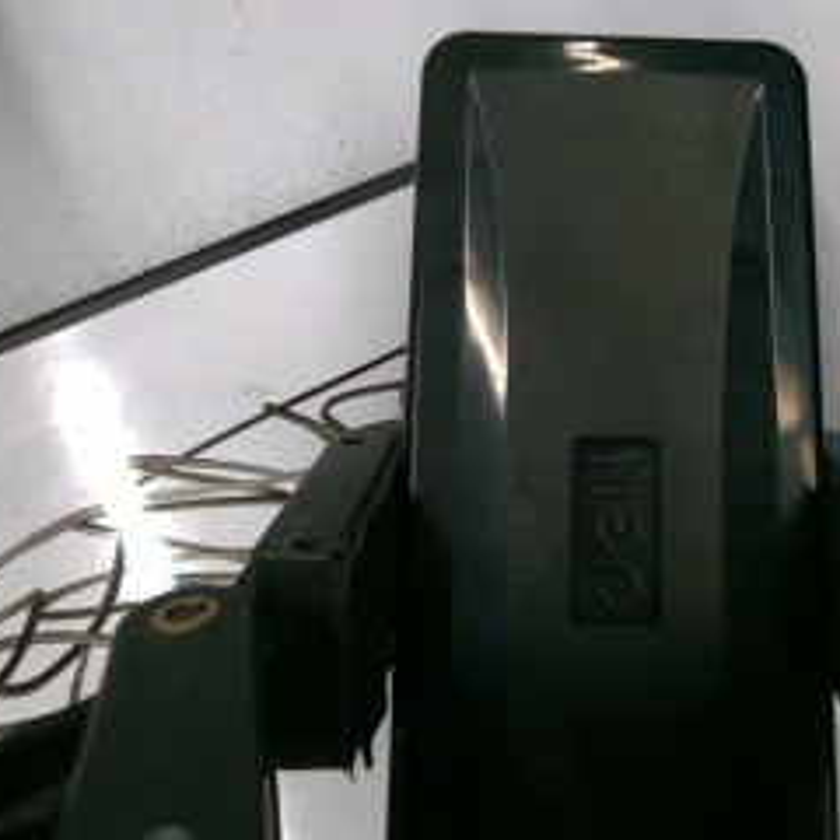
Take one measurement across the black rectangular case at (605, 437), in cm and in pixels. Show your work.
Actual size ~ 4.2 cm
Edges: (411, 437), (817, 437)
Size in the image = 817 - 411 = 406 px
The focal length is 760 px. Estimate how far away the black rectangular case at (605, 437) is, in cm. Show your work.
Depth = focal length * actual size / size in the image = 760 * 4.2 / 406 = 7.9 cm
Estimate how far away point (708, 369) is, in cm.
8.0
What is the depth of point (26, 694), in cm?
10.9
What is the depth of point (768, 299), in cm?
8.1
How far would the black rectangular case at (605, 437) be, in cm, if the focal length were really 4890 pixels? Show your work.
Depth = focal length * actual size / size in the image = 4890 * 4.2 / 406 = 50.6 cm
